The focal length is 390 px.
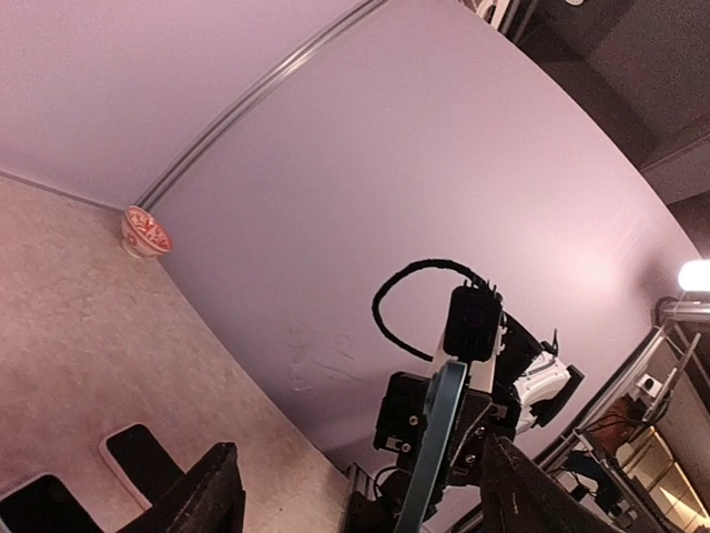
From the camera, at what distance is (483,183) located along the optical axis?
77.6cm

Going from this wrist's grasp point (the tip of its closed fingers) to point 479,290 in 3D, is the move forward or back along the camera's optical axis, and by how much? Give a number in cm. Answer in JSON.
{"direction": "forward", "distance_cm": 15.5}

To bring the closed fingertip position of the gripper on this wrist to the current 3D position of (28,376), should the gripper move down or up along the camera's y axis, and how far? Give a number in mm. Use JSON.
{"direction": "down", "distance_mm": 50}

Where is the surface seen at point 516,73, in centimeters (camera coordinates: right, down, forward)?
(37.5, -45.3, 79.0)

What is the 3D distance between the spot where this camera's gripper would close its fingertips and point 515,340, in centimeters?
27.7

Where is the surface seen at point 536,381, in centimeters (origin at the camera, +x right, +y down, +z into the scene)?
(24.7, 15.6, 48.4)

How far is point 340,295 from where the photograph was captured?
0.781 metres

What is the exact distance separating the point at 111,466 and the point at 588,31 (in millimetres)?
3532

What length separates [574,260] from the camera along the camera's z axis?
2.449 ft

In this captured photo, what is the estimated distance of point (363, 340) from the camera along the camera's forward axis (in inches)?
30.34

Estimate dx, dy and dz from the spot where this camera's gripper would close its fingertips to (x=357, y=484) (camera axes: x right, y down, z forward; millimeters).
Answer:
(2, 365, 579)

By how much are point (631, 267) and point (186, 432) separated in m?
0.907

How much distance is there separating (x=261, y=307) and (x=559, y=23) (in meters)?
3.282

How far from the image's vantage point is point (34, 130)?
0.431 meters

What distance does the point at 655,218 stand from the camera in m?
0.735

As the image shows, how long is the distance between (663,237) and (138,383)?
1.065 metres

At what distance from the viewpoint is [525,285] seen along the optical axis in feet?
2.468

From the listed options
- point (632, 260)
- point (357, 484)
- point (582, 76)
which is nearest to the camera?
point (357, 484)

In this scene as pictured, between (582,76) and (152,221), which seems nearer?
(152,221)

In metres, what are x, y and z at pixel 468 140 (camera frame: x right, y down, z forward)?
(0.240, -0.271, 0.786)

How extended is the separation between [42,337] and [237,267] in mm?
502

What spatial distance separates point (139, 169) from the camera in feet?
2.360

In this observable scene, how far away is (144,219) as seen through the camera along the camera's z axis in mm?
680

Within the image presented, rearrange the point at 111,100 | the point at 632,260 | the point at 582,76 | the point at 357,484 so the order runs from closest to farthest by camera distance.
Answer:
1. the point at 111,100
2. the point at 357,484
3. the point at 632,260
4. the point at 582,76

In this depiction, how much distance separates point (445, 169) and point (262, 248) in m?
0.415

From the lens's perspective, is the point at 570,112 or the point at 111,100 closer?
the point at 111,100

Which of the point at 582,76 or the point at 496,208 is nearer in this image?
the point at 496,208
